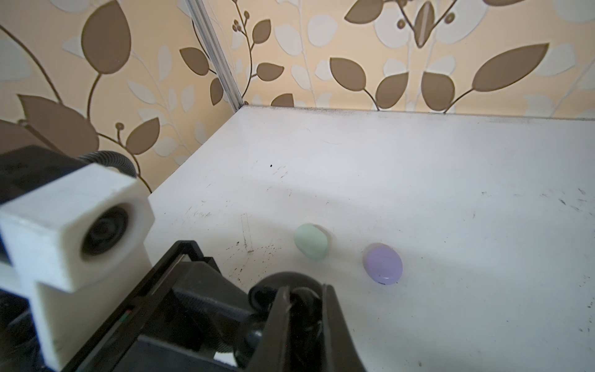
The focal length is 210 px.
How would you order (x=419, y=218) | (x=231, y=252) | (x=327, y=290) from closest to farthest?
(x=327, y=290) < (x=419, y=218) < (x=231, y=252)

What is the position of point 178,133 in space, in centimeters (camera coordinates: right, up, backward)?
(-38.5, 13.3, -63.5)

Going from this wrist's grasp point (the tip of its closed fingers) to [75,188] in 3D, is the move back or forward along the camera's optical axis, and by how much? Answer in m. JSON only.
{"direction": "back", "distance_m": 0.024}

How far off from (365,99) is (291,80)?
0.771 feet

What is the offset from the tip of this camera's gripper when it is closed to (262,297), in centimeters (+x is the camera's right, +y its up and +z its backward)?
(-2.0, -0.5, -1.1)

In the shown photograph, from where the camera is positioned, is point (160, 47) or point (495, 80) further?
point (160, 47)

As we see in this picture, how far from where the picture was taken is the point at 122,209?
0.269 ft

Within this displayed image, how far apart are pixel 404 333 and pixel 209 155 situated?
0.56 meters

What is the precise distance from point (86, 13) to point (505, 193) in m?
0.85

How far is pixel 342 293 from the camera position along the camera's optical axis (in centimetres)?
29.0

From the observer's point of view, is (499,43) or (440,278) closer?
(440,278)

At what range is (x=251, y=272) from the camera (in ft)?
1.10

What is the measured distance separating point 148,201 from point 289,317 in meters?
0.07

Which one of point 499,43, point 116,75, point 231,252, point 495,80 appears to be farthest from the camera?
point 116,75

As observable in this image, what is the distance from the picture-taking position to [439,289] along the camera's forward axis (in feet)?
0.89

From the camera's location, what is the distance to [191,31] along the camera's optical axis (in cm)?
61.8

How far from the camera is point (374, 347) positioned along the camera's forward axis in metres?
0.25

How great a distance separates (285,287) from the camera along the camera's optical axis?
0.09 m

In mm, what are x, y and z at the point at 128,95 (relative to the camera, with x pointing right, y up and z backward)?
(-431, 194, -508)

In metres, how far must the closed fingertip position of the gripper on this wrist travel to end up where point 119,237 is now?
0.08

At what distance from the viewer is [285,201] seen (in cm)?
42.2

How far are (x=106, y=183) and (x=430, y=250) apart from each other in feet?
1.17

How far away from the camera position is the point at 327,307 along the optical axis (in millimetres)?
77

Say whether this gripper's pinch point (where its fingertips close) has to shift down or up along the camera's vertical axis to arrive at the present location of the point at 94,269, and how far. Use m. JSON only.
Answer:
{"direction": "up", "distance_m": 0.021}

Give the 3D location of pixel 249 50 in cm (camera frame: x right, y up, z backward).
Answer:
(-17.3, 37.4, -64.4)

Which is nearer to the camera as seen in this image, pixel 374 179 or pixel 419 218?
pixel 419 218

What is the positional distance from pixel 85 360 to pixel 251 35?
70.1 centimetres
